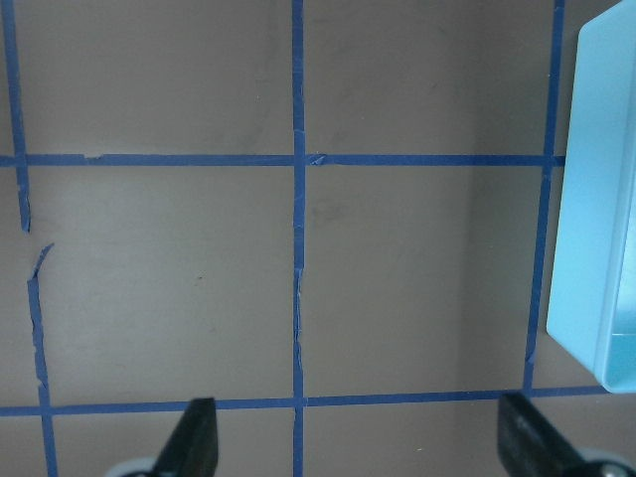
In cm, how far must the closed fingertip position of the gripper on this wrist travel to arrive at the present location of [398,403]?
34.3

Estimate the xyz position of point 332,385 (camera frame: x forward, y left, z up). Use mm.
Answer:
(466, -8, -152)

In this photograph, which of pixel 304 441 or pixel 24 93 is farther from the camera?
pixel 304 441

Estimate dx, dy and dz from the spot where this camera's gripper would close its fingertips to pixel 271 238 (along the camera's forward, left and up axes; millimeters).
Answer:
(276, 60, 58)

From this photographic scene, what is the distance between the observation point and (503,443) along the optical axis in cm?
13.8

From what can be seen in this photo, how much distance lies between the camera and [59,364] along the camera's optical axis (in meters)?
0.441

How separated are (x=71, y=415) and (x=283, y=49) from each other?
0.407m

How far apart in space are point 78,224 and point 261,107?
199mm

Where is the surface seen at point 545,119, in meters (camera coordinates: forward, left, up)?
(0.436, -0.210, 0.110)

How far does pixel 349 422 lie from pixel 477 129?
31.9 cm

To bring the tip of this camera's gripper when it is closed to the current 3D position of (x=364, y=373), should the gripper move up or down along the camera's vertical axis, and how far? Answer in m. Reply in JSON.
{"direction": "down", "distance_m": 0.080}

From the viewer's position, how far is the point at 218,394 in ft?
1.505

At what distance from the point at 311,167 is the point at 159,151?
138mm

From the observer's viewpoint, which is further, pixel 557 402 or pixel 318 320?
pixel 557 402

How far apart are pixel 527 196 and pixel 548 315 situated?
127mm

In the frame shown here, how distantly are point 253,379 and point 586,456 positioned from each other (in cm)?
37.7

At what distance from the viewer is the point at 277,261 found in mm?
440

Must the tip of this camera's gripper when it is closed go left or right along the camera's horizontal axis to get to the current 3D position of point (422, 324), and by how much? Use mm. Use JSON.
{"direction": "right", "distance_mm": 89}

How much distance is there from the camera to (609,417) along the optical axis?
49.9 centimetres

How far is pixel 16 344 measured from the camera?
1.425 feet

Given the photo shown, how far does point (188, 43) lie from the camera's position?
1.312 ft

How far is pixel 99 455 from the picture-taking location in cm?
46.1

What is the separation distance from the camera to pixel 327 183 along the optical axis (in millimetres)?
431

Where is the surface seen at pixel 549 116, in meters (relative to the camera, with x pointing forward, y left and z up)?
(0.435, -0.214, 0.113)

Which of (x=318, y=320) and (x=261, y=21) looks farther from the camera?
(x=318, y=320)
